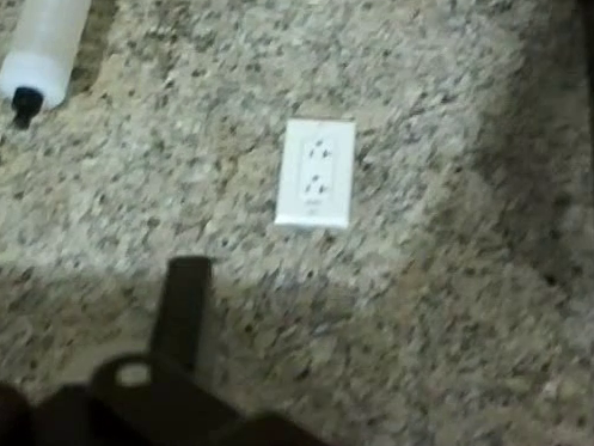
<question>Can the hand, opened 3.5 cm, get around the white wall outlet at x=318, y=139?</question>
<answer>Nope</answer>
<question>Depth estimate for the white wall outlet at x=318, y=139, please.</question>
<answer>From the viewpoint of this photo, the white wall outlet at x=318, y=139 is 85.1 cm away.</answer>
